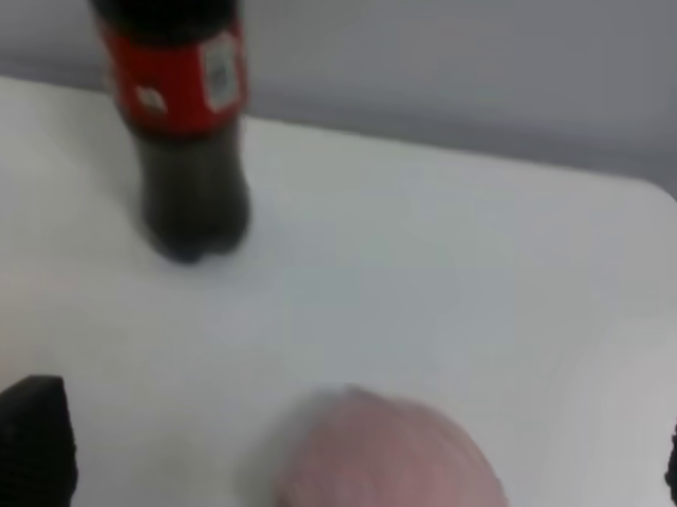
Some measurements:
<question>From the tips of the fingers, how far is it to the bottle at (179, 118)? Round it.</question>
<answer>roughly 24 centimetres</answer>
